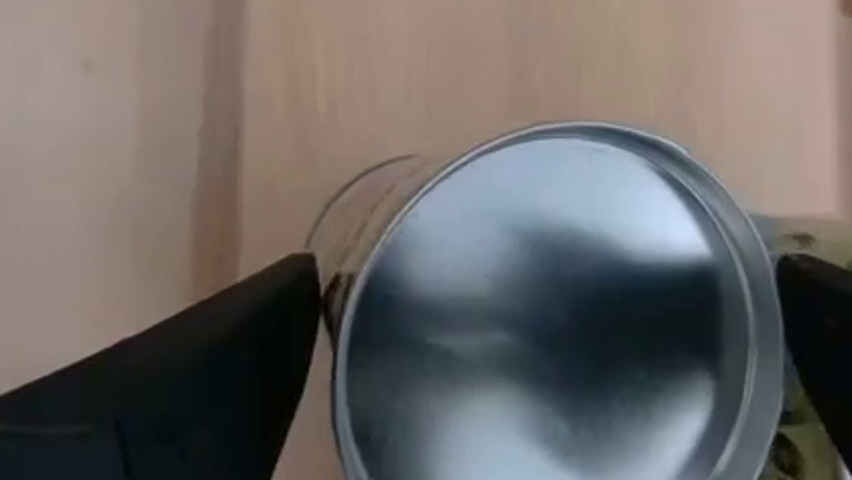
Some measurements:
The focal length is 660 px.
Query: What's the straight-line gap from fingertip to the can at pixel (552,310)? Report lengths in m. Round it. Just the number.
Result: 0.01
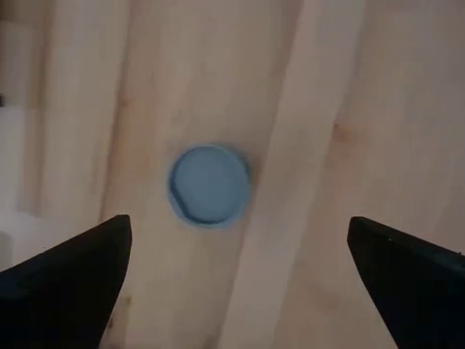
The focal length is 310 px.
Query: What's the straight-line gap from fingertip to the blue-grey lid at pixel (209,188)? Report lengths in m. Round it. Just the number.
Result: 0.14
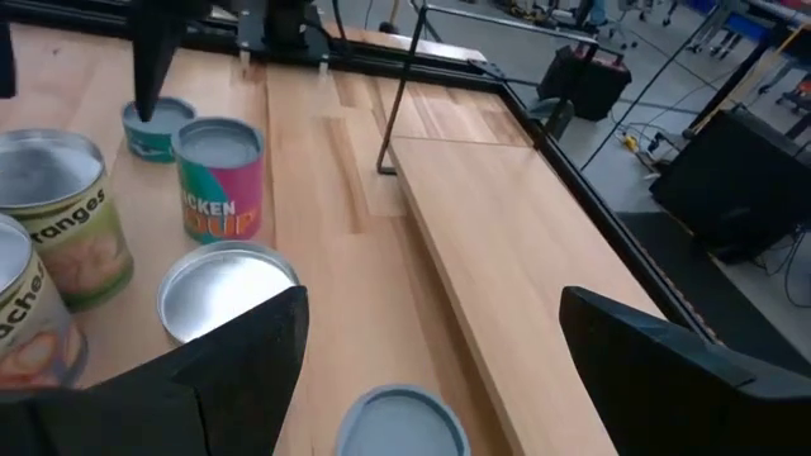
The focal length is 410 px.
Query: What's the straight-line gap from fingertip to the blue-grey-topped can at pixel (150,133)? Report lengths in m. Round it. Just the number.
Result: 0.37
